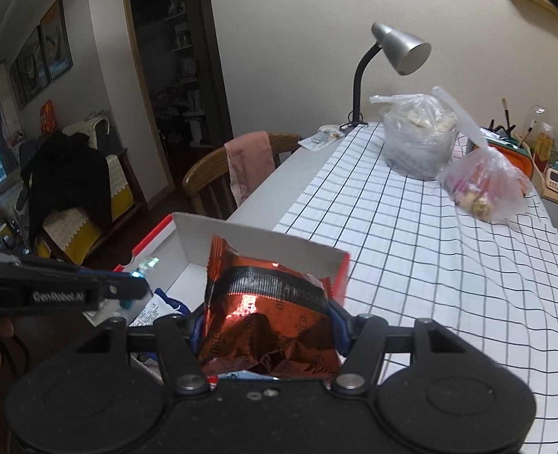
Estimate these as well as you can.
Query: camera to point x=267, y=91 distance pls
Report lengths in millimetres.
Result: Close to 1079 millimetres.
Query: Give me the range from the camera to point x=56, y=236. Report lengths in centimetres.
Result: Maybe 122.8 centimetres.
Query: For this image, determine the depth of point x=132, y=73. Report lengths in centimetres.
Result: Roughly 156.3 centimetres.
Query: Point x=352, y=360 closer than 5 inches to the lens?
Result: yes
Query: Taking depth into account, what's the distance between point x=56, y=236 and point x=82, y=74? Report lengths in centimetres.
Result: approx 122.7 centimetres
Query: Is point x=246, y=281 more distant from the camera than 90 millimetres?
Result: yes
